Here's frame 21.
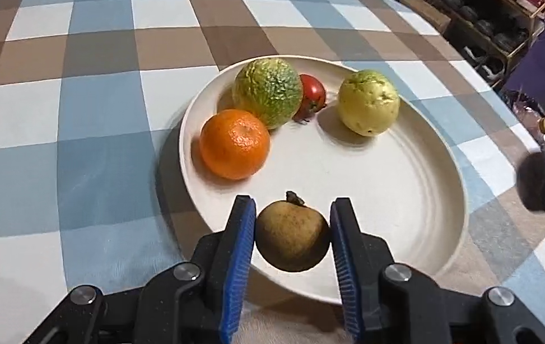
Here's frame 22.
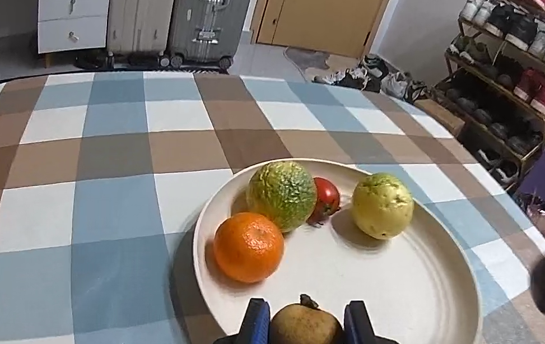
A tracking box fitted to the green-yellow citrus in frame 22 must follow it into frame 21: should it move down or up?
up

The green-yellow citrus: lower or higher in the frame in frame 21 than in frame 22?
higher

